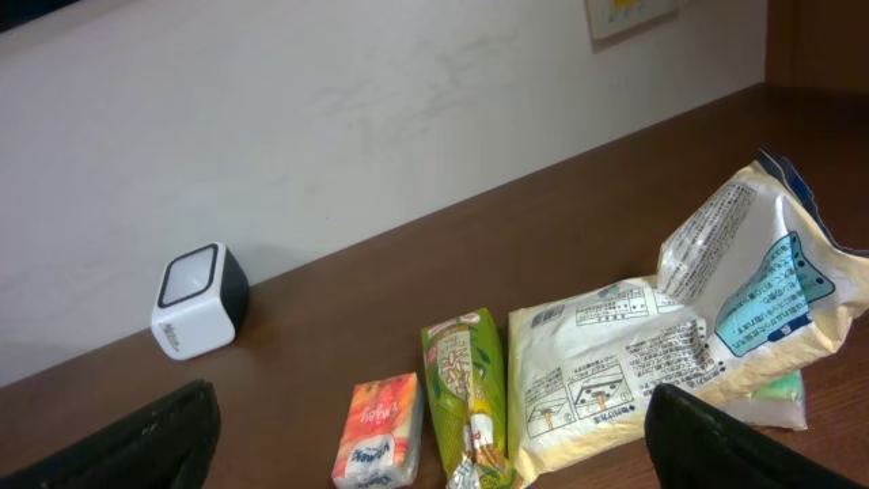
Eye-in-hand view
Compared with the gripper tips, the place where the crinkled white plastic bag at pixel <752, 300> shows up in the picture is higher.
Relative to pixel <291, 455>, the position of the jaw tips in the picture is higher.
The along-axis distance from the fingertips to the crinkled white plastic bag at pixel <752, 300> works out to 0.097m.
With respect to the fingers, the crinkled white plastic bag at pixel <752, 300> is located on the right.
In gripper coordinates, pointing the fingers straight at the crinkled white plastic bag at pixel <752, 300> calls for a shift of 0.144m to the right and 0.034m down.
